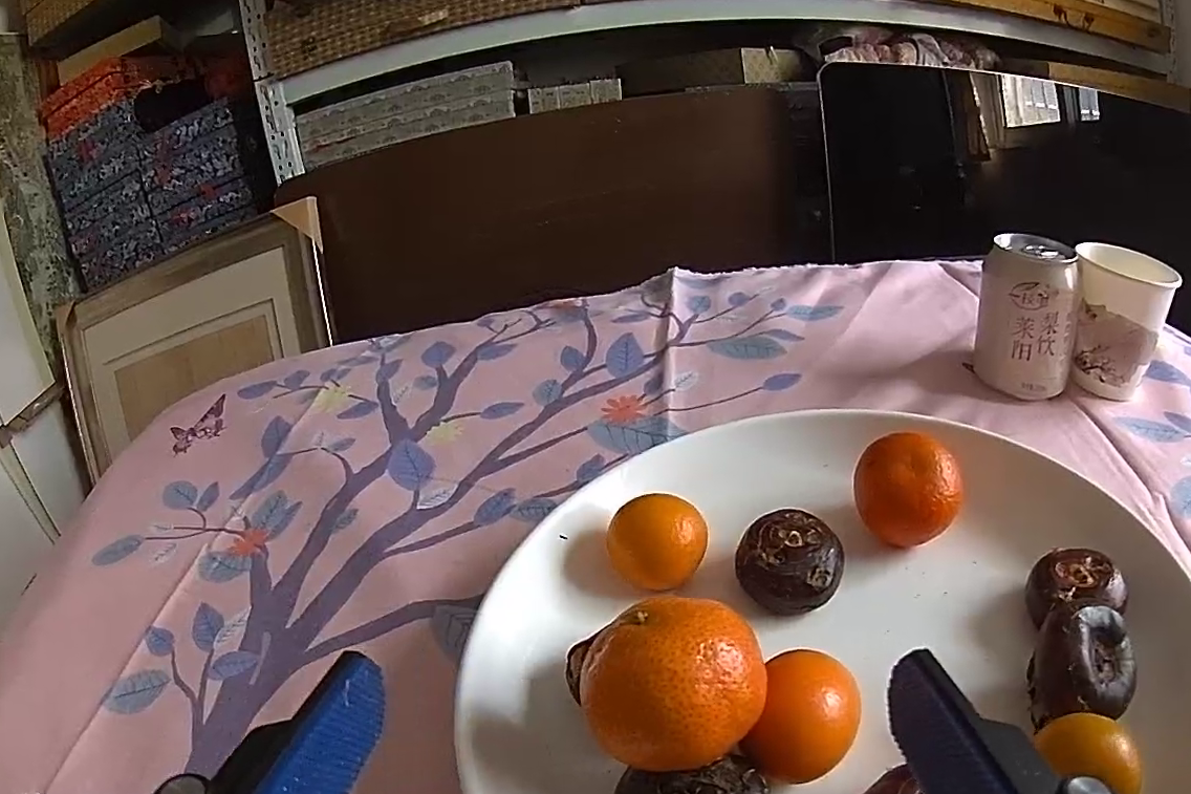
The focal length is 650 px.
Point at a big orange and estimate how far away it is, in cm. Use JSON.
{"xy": [674, 683], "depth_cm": 14.1}
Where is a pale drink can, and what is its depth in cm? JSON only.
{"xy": [1026, 316], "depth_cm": 30.7}
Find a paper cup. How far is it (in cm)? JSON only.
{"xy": [1120, 319], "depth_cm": 28.9}
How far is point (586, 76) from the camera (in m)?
1.06
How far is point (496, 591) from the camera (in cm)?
21.3
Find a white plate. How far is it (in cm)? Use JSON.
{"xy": [987, 562], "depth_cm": 23.2}
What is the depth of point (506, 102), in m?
0.95
